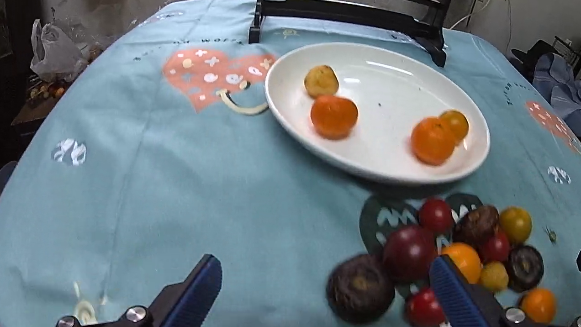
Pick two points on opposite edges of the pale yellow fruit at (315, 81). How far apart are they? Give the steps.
Physical span ~ 3.5 cm
Endpoints: (304, 83), (336, 78)
Span in the image = sqrt((336 - 304)**2 + (83 - 78)**2) = 32 px
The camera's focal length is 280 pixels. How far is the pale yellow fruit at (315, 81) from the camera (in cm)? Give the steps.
Distance from the camera = focal length * physical span / span in the image = 280 * 3.5 / 32 = 30.6 cm
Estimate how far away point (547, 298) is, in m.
0.16
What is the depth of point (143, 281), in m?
0.15
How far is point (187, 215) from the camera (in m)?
0.19
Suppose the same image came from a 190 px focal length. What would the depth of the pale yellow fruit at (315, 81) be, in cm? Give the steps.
Distance from the camera = focal length * physical span / span in the image = 190 * 3.5 / 32 = 20.8 cm
